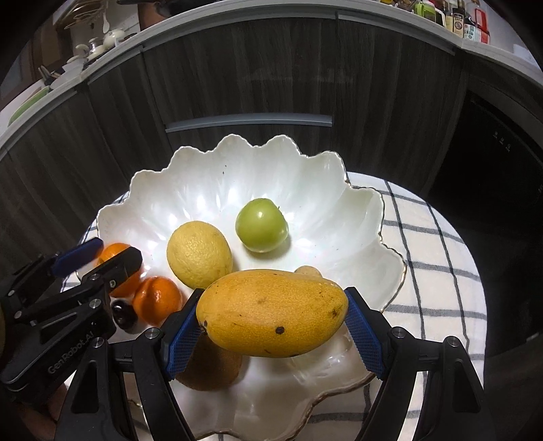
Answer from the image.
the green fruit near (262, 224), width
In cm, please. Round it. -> about 4 cm
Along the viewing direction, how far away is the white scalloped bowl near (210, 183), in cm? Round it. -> about 25 cm
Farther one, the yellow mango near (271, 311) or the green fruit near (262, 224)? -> the green fruit
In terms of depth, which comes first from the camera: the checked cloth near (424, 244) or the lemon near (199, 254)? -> the lemon
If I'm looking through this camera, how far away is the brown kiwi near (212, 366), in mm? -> about 110 mm
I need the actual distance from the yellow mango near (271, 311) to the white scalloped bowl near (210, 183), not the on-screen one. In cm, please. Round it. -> about 21 cm
